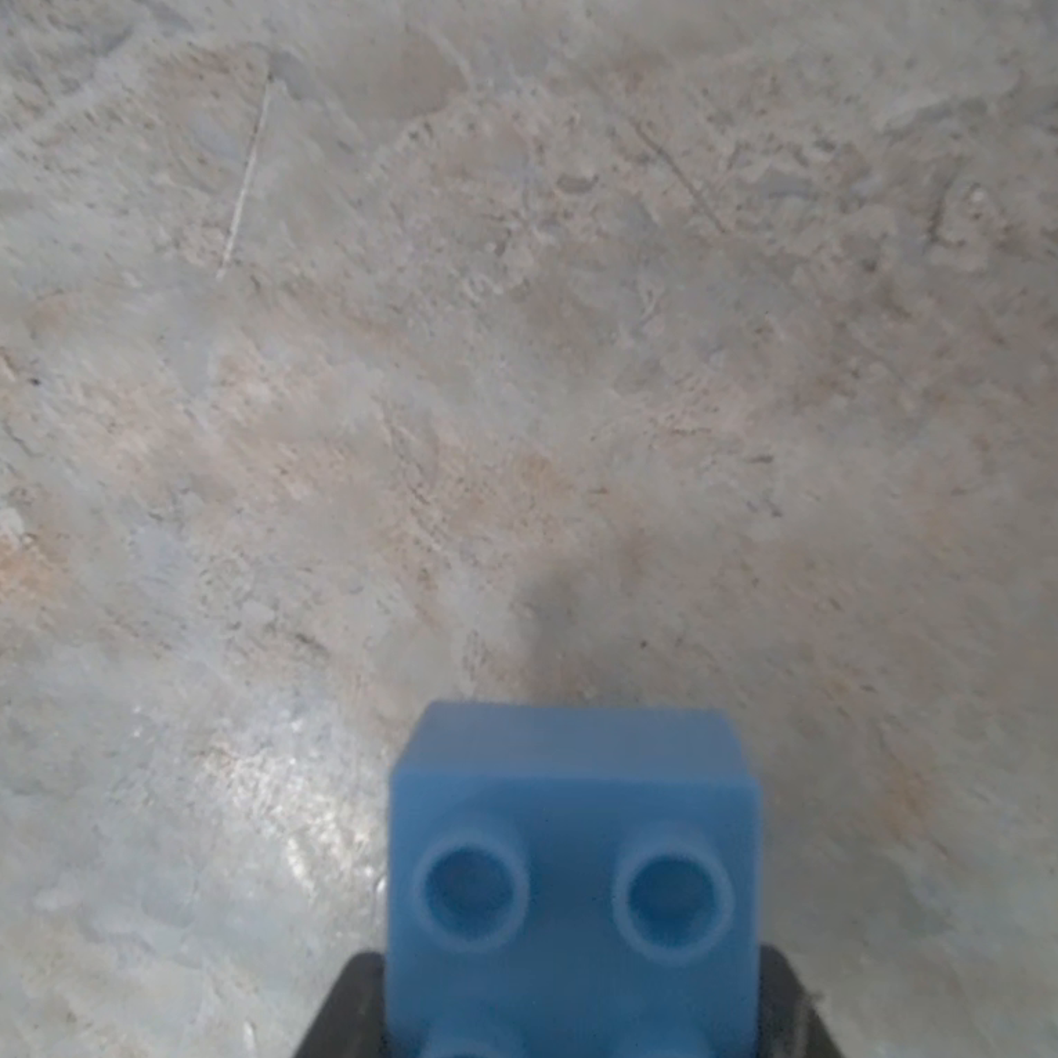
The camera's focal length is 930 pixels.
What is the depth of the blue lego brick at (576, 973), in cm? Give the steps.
Real span ≈ 3.1 cm
Opposite edges: (386, 969), (757, 977)
Apparent span = √((757 − 386)² + (977 − 969)²) = 371 px
Distance = focal length × real span ÷ apparent span = 930 × 3.1 ÷ 371 = 7.8 cm
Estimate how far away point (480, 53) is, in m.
0.117
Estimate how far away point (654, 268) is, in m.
0.116
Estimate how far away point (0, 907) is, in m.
0.125
